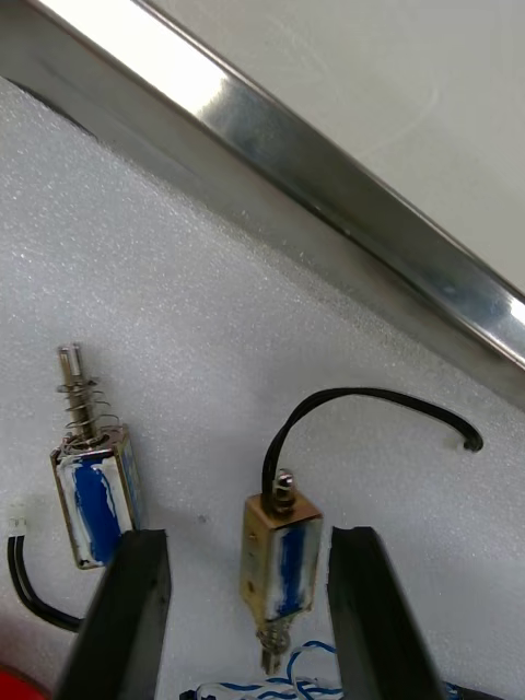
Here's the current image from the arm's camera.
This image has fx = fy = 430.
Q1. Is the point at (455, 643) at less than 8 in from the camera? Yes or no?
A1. yes

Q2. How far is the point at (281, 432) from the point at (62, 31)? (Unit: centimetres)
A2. 9.8 cm

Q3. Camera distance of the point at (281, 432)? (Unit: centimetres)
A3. 11.8 cm

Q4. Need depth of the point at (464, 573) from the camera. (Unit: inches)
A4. 5.3 in

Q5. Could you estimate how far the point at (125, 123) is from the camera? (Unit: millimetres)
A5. 88 mm

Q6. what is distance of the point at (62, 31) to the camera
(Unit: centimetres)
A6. 6.9 cm

